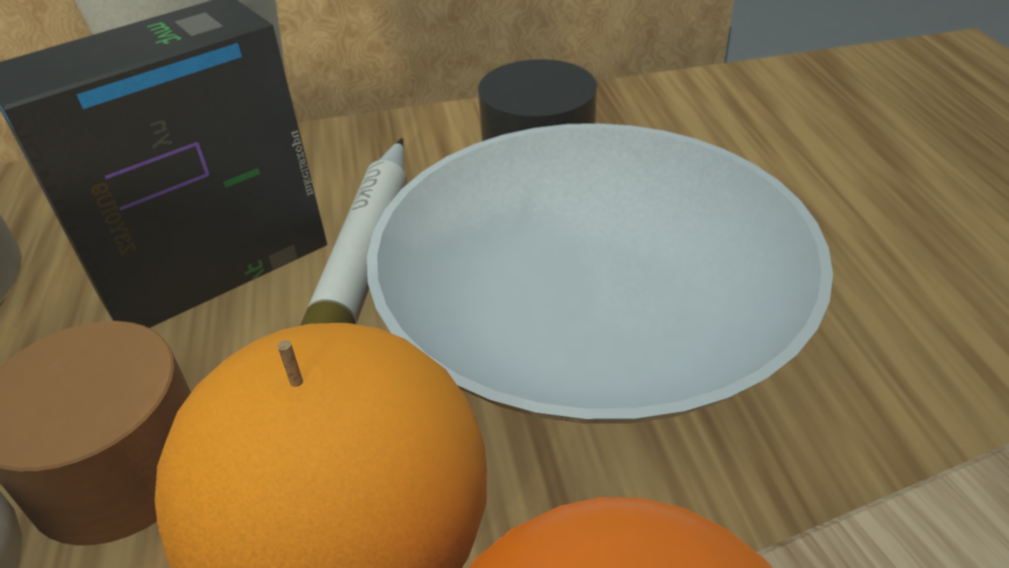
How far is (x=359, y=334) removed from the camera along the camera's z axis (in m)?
0.165

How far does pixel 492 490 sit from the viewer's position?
0.204 meters

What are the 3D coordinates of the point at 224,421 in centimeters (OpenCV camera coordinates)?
(-5.2, 2.6, 14.6)

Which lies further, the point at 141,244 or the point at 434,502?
the point at 141,244

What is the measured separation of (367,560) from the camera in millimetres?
140

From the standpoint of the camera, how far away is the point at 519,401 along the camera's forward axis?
0.187 meters

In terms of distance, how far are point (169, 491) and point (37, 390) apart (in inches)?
2.77

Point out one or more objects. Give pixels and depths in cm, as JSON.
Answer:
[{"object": "marker", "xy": [352, 244], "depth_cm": 25.8}, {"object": "bowl", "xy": [600, 272], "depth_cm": 26.0}]

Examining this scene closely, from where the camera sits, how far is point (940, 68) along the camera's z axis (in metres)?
0.362

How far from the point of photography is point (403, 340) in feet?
0.564

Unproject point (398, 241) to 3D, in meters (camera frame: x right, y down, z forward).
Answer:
(-0.033, -0.013, 0.245)

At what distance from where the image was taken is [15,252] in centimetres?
27.4

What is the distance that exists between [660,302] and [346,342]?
120 mm

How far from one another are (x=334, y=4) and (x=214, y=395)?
0.513 m

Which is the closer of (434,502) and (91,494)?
(434,502)

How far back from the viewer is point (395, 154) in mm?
305

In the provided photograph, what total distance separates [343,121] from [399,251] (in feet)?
0.426

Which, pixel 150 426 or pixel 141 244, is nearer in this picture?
pixel 150 426
